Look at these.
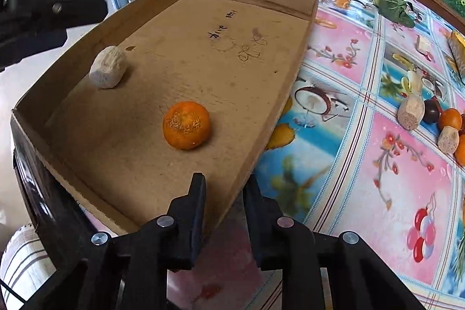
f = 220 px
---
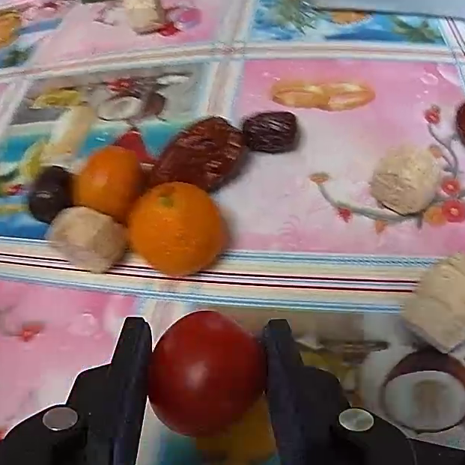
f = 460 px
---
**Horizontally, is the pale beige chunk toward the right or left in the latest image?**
right

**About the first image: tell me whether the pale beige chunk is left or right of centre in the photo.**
left

